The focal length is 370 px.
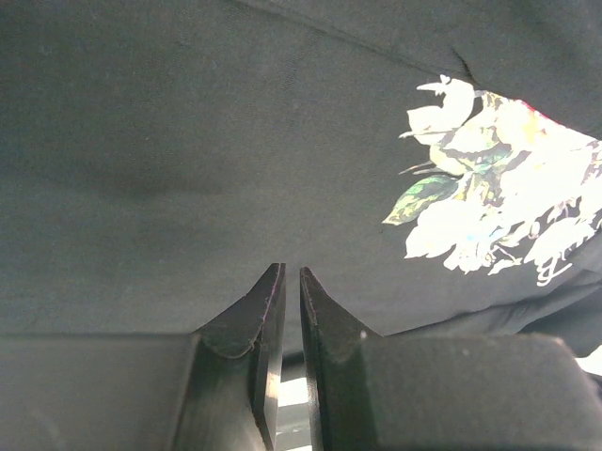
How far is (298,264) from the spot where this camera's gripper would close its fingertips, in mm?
68

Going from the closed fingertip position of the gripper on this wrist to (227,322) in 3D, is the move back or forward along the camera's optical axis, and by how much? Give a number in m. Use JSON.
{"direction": "back", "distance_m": 0.062}

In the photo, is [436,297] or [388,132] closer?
[388,132]

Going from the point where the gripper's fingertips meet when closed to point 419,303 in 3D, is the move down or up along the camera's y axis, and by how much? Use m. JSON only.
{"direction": "down", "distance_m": 0.042}

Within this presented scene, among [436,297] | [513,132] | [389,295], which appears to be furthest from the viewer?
[436,297]

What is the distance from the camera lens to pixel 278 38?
5.26 inches

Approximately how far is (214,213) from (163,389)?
146 millimetres

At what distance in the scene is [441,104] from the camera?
17.4 centimetres

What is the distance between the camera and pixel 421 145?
0.187 meters

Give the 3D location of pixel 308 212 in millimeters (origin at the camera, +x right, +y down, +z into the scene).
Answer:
(8, -8, 193)

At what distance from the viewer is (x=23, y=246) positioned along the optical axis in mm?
155

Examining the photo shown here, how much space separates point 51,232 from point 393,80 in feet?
0.525

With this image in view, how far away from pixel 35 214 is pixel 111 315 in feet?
0.239

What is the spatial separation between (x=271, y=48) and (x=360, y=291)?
173mm

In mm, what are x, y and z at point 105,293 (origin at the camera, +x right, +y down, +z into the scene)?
(-96, 33, 186)

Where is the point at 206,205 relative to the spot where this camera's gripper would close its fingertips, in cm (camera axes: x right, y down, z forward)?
(-3.9, -2.9, 2.1)

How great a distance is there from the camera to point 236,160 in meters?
0.160

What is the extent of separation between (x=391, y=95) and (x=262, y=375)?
0.132m

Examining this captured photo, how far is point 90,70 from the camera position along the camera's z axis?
12.2 centimetres

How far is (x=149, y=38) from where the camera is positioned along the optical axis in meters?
0.121

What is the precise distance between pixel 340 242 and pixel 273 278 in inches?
3.79

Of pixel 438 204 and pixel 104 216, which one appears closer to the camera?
pixel 104 216

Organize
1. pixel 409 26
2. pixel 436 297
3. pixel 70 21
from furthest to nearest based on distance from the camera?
1. pixel 436 297
2. pixel 409 26
3. pixel 70 21

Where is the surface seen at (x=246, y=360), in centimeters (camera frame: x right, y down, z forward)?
(-0.8, 2.2, 6.1)

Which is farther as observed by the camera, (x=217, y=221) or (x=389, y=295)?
(x=389, y=295)

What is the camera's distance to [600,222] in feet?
0.985

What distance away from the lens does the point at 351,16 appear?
0.136 meters
